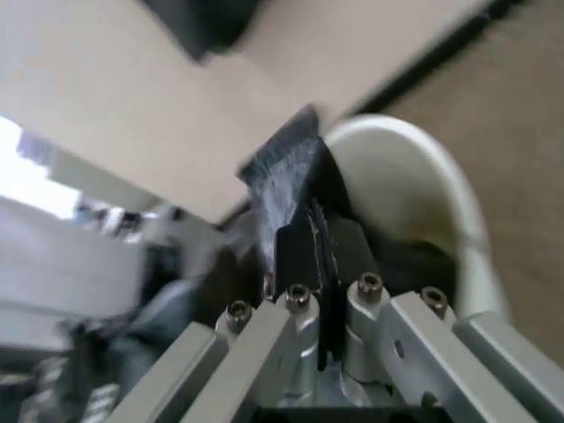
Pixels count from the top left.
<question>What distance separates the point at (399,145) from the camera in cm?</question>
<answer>31.0 centimetres</answer>
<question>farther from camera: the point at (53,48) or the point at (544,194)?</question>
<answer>the point at (53,48)</answer>
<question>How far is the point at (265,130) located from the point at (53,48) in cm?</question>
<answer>41.2 centimetres</answer>
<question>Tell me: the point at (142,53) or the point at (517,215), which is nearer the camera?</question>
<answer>the point at (517,215)</answer>
